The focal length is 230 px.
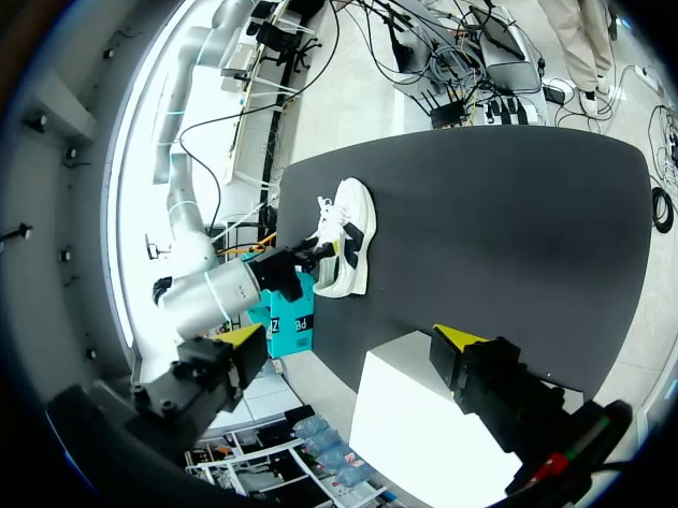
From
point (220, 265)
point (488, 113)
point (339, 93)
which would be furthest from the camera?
point (339, 93)

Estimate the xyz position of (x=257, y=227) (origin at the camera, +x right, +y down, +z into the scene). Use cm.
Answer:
(-128.3, -41.5, 337.3)

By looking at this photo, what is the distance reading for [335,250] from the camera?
1.591 ft

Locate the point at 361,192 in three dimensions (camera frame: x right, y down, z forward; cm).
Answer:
(5.0, -13.7, 49.2)

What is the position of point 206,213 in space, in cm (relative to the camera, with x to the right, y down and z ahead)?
(-194.6, -58.2, 287.9)

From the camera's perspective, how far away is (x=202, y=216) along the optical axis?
2.850 meters

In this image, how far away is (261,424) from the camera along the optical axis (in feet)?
7.368

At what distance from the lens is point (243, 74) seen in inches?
92.46

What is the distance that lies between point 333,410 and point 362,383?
93.45 inches

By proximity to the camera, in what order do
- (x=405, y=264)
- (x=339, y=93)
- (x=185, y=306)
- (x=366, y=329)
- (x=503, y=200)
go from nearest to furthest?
(x=503, y=200) < (x=185, y=306) < (x=405, y=264) < (x=366, y=329) < (x=339, y=93)

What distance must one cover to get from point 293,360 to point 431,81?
10.811 ft

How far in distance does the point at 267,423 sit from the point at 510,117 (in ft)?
12.269

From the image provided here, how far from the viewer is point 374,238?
51.7 centimetres

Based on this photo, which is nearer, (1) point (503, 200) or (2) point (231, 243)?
(1) point (503, 200)

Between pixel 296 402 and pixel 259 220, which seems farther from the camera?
pixel 259 220

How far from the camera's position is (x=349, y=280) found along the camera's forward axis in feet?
1.671

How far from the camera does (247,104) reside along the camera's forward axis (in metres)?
2.308

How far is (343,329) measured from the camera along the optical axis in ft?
2.071

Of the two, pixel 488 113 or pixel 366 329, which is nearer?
pixel 366 329

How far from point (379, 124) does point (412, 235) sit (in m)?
1.444

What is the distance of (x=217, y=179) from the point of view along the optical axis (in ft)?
9.449

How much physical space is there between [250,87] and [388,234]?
121.28 inches

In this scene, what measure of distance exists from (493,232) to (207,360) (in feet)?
1.246
